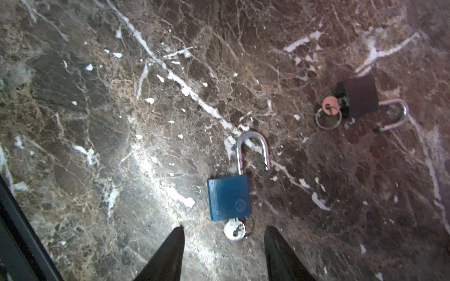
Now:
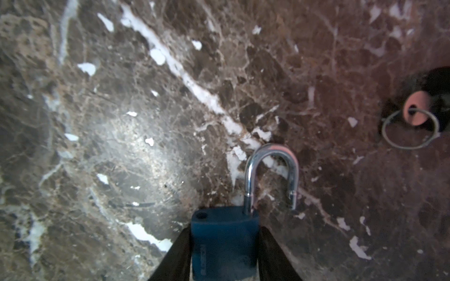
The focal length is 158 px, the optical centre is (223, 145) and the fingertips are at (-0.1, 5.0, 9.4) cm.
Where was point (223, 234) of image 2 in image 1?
[224, 184]
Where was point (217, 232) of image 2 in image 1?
[220, 183]
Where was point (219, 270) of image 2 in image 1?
[227, 209]
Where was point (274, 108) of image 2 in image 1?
[249, 112]
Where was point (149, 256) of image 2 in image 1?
[179, 210]
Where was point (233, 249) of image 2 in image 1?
[233, 195]
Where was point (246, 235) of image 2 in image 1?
[237, 185]
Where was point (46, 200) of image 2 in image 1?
[121, 174]
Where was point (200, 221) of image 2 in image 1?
[212, 179]
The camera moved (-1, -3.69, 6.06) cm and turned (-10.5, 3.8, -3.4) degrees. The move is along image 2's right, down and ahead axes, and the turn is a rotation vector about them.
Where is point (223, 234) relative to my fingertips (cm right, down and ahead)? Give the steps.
In image 1: (224, 184)
Lens distortion: small
With the camera's turn undone = (224, 184) rotated by (10.5, -3.8, 3.4) degrees = (212, 154)
Parallax in y = 154 - 234 = -80 px
Pixels from centre = 154 - 145 = 9 px
Depth = (focal length * move down - pixels from centre * move ahead) / parallax = (158 * (-3.69) - 9 * 6.06) / (-80) = (-583.02 - 54.54) / (-80) = -637.56 / (-80) = 8.0 cm
Right of the camera ~ 0.0 cm
Down from the camera ~ 4.2 cm
Offset = (right, down, depth) - fingertips = (0.0, 4.2, 8.0) - (-0.1, 5.0, 9.4) = (0.1, -0.8, -1.4) cm
If I closed now, would that point be between the fingertips? maybe
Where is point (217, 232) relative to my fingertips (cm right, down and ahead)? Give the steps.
In image 1: (220, 183)
Lens distortion: small
With the camera's turn undone = (220, 183) rotated by (10.5, -3.8, 3.4) degrees = (208, 153)
Parallax in y = 153 - 232 = -79 px
Pixels from centre = 153 - 145 = 8 px
Depth = (focal length * move down - pixels from centre * move ahead) / parallax = (158 * (-3.69) - 8 * 6.06) / (-79) = (-583.02 - 48.48) / (-79) = -631.5 / (-79) = 8.0 cm
Right of the camera ~ -0.3 cm
Down from the camera ~ 4.1 cm
Offset = (right, down, depth) - fingertips = (-0.3, 4.1, 8.0) - (-0.1, 5.0, 9.4) = (-0.2, -0.9, -1.4) cm
If I closed now, would that point be between the fingertips? maybe
